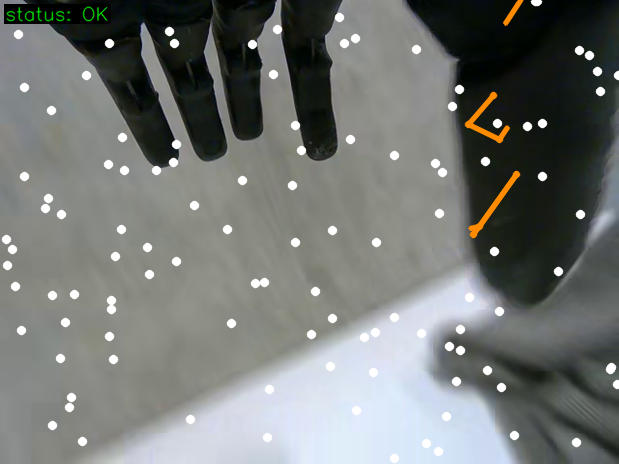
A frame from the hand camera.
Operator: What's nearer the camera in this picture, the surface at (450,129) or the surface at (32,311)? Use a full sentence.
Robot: Checking the surface at (450,129) against the surface at (32,311), the one with less depth is the surface at (32,311).
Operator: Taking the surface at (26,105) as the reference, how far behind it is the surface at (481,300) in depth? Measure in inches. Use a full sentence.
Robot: In this image, the surface at (481,300) is behind the surface at (26,105) by roughly 4.5 inches.
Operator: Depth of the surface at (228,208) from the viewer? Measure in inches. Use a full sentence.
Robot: The camera sees the surface at (228,208) at a depth of 22.3 inches.
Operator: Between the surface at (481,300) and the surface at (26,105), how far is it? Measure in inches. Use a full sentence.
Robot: The 3D distance between the surface at (26,105) and the surface at (481,300) comes to 27.0 inches.
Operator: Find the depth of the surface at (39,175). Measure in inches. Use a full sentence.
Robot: In camera coordinates, the surface at (39,175) has a depth of 18.8 inches.
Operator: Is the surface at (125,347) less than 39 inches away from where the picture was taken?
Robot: Yes.
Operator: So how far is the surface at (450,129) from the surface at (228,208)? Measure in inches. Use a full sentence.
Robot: The surface at (450,129) and the surface at (228,208) are 17.5 inches apart.
